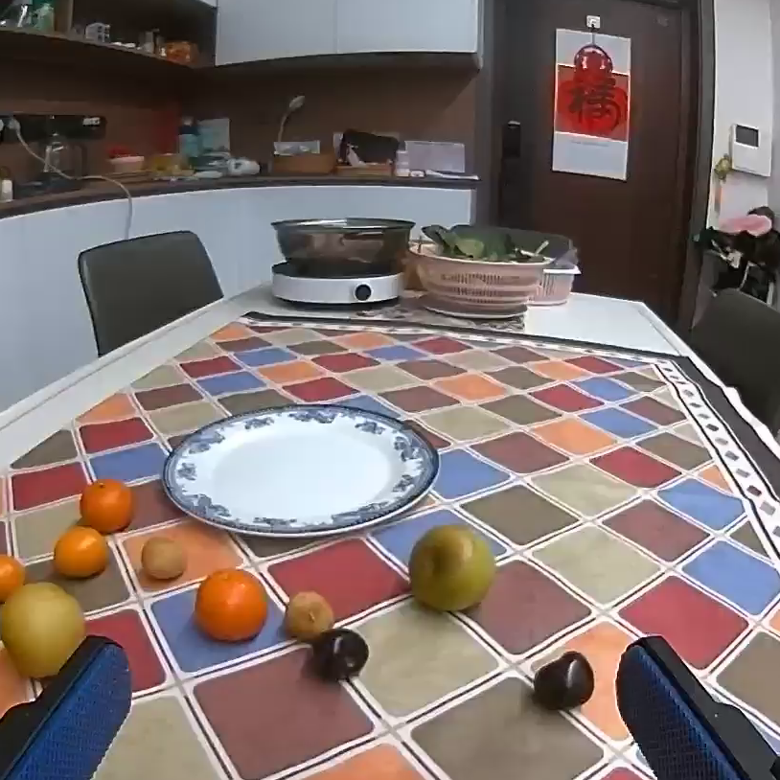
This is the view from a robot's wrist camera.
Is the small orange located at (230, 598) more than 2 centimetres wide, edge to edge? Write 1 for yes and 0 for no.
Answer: 1
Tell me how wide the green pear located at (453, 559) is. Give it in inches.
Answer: My estimate is 1.9 inches.
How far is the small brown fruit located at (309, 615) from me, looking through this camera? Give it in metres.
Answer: Close to 0.296 metres.
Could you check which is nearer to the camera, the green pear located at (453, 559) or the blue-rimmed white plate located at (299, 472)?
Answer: Going with the green pear.
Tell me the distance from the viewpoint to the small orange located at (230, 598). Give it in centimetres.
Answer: I'd estimate 29.3 centimetres.
